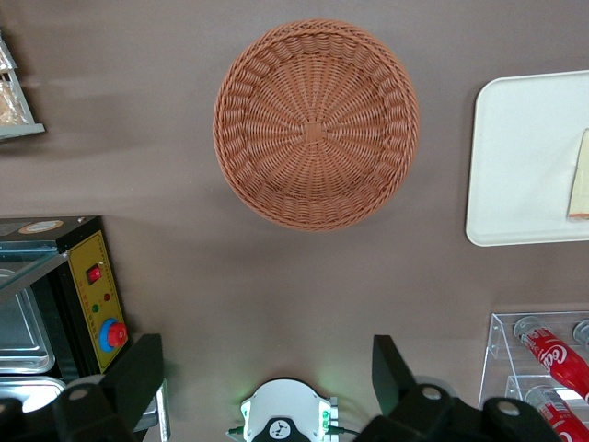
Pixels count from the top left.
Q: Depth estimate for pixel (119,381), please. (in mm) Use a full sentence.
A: The depth of pixel (119,381) is 113 mm.
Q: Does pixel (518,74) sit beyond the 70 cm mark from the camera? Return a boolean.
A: false
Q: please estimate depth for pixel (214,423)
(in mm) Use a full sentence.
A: From the viewpoint of this photo, pixel (214,423) is 782 mm away.
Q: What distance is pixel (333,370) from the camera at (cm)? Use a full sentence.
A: From the viewpoint of this photo, pixel (333,370) is 71.7 cm away.
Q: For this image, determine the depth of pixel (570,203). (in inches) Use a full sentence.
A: The estimated depth of pixel (570,203) from the camera is 22.7 in.
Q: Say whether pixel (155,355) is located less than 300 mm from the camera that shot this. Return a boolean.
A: true
